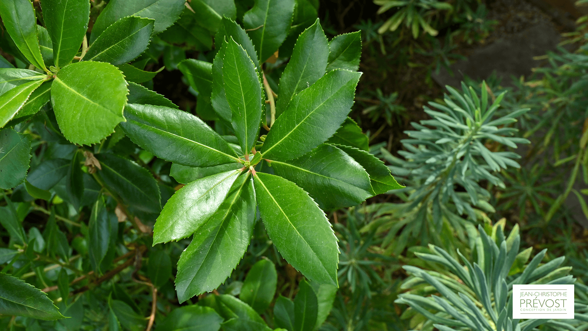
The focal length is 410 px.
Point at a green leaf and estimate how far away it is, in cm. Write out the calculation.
Location: (217, 241)
Opposite edges: (182, 301), (250, 179)
Size in pixels = sqrt((250 - 182)^2 + (301 - 179)^2) = 140 px
Real size ≈ 8.5 cm
Distance = focal length * real size / size in pixels = 410 * 8.5 / 140 = 24.9 cm
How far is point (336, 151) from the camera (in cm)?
25.6
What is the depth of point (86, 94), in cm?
21.0
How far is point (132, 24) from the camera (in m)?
0.249
